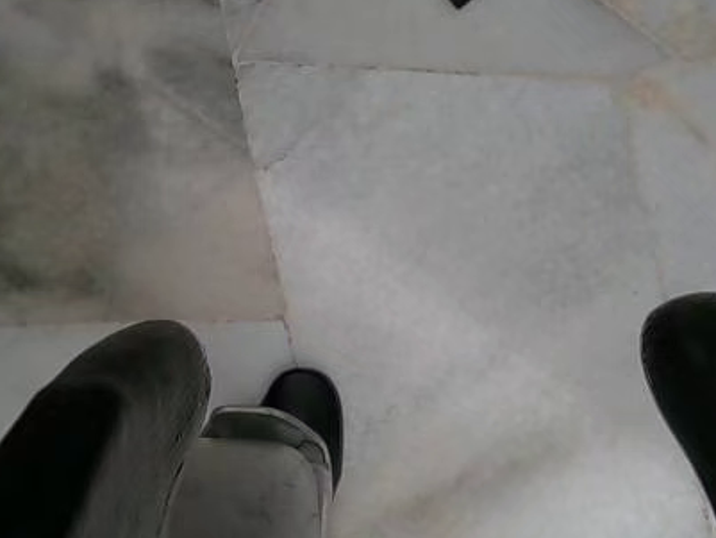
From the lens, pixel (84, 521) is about 0.059 m away.
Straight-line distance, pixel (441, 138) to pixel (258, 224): 0.172 m.
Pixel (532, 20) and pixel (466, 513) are 0.421 m apart.
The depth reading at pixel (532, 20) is 0.629 m.
